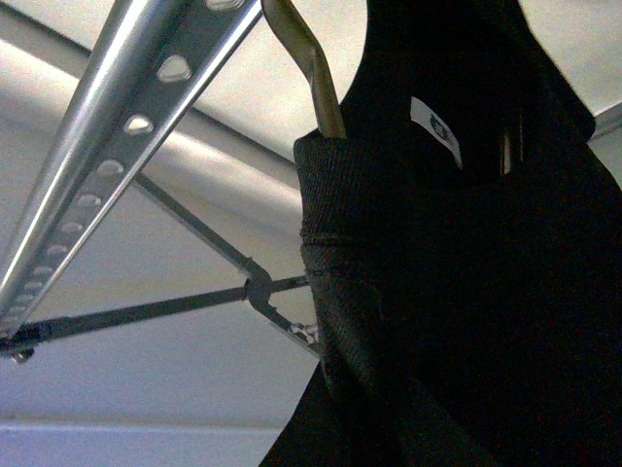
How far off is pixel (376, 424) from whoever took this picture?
Around 0.070 m.
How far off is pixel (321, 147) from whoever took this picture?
Around 0.075 m.
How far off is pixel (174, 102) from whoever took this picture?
Around 0.235 m.
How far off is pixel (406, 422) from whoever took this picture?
Around 0.063 m.
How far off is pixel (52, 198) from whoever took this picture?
Around 0.285 m.
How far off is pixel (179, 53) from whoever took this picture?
Around 0.205 m.
